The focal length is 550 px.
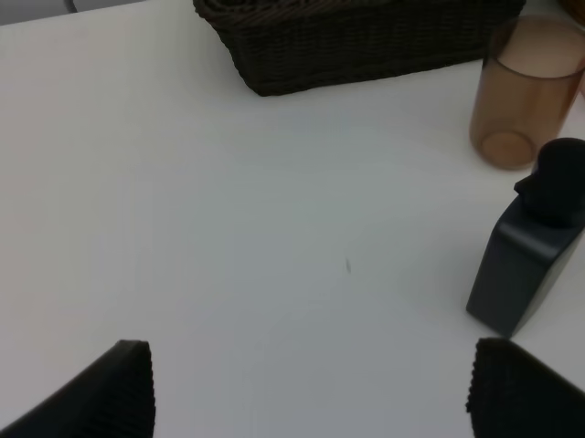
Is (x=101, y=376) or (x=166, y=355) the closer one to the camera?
(x=101, y=376)

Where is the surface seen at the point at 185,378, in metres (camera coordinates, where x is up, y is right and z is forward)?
(-0.096, -0.070, 0.344)

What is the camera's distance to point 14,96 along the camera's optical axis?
0.499 metres

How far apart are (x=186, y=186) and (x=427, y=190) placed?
187mm

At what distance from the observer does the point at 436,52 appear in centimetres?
49.1

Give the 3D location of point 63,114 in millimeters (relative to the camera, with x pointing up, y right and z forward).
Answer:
(94, -203, 485)

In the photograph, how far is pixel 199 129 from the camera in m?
0.472

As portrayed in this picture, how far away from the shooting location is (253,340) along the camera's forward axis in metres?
0.357

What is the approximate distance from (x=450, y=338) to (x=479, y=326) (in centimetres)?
2.1

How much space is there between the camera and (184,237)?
407 mm

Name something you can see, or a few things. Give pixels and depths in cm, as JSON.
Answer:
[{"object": "dark green pump bottle", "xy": [535, 247], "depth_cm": 27.8}]

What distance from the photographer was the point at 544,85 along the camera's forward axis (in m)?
0.356

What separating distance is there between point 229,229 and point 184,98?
6.02 inches

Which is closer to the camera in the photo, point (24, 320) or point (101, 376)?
point (101, 376)

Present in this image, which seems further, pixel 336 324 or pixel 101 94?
pixel 101 94

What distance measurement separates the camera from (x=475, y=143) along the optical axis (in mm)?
433

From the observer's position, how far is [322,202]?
423 mm

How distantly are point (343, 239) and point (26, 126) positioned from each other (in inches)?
11.40
